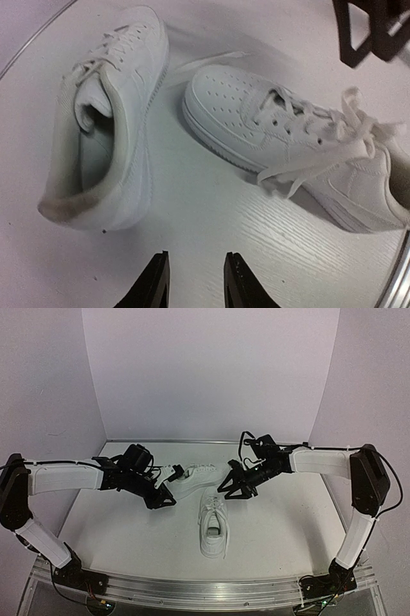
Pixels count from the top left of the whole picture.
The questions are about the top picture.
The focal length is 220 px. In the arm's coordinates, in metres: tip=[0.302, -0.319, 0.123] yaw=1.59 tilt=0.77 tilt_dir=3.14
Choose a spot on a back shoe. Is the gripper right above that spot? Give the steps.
Back shoe: pixel (122, 122)
Where the gripper would land: (198, 240)
Error right in the image ≈ -0.054 m
Error up in the image ≈ 0.085 m
Image right, in the arm's axes = (cos(yaw), sin(yaw)) = (cos(1.59), sin(1.59)) = (-0.019, 1.000)
Image up, in the arm's axes = (-sin(yaw), cos(yaw)) = (-1.000, -0.019)
Move = error right * image right + error up * image up = -0.054 * (-0.019, 1.000) + 0.085 * (-1.000, -0.019) = (-0.084, -0.056) m
Target = tip + move = (0.302, -0.319) + (-0.084, -0.056) = (0.218, -0.375) m
Length of the move = sqrt((-0.084)^2 + (-0.056)^2) = 0.101 m
Lined up (within 0.02 m)? 0.101 >= 0.02, so no
